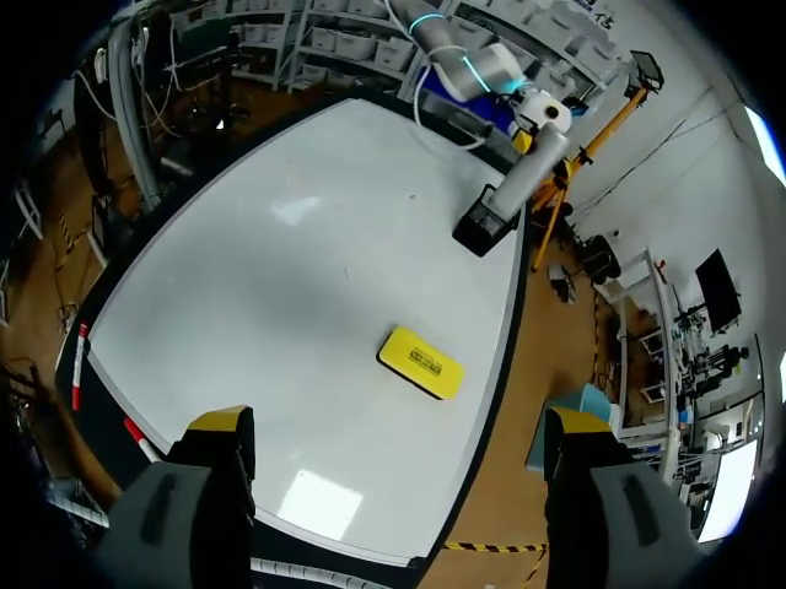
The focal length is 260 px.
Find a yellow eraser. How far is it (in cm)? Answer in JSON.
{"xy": [415, 361], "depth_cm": 31.5}
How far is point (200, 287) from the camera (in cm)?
27.4
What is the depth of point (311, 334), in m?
0.31
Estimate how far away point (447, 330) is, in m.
0.37
